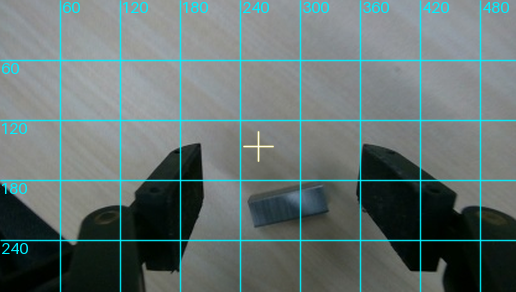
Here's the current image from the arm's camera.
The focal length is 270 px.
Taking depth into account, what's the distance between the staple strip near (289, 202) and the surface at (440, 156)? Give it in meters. 0.072 metres.
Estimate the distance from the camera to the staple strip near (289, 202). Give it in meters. 0.119 metres.
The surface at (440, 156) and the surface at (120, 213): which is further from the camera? The surface at (440, 156).
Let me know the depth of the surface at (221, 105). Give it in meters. 0.133 metres.
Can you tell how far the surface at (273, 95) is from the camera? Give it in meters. 0.129 metres.
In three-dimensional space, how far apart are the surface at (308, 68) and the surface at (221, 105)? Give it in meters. 0.046 metres.
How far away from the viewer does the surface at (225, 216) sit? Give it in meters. 0.136 metres.
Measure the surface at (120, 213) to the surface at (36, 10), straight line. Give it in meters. 0.144 metres.
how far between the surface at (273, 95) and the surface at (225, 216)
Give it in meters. 0.065 metres.
